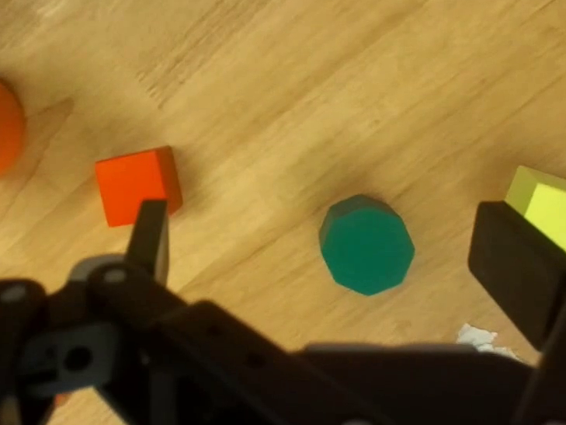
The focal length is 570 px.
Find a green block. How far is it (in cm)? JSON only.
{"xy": [368, 249], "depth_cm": 24.3}
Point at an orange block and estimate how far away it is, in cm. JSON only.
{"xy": [137, 175], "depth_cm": 26.7}
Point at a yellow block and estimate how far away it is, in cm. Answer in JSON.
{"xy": [554, 203], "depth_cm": 24.0}
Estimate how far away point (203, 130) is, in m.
0.29
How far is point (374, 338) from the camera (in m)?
0.28
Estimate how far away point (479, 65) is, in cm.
26.7
